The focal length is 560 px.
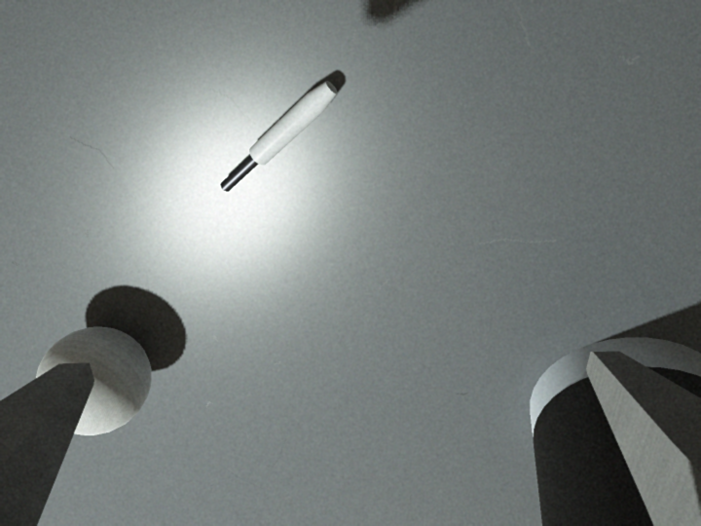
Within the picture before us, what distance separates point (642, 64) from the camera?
0.492 feet

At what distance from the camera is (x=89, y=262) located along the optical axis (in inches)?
8.80

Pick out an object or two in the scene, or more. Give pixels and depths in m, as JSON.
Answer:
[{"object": "plug", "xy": [282, 132], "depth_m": 0.171}, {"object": "ball", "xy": [111, 374], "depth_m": 0.212}]

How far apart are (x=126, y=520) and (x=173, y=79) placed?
0.873ft

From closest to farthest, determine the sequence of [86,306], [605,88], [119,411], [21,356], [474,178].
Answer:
[605,88]
[474,178]
[119,411]
[86,306]
[21,356]

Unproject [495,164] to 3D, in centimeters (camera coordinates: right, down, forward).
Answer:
(4.4, -3.0, 17.2)

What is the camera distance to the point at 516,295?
0.196m

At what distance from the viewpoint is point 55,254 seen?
224mm

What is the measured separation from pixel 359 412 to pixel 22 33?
0.185 meters

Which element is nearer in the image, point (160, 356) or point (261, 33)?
point (261, 33)

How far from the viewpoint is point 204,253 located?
0.211m

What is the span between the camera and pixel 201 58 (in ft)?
0.560

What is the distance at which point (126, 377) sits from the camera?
216 millimetres

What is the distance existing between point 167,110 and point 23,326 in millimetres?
135

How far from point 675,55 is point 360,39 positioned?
0.083 meters

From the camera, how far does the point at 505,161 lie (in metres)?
0.171

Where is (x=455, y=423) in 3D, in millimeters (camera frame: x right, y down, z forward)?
(44, 67, 235)

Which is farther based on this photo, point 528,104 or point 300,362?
point 300,362
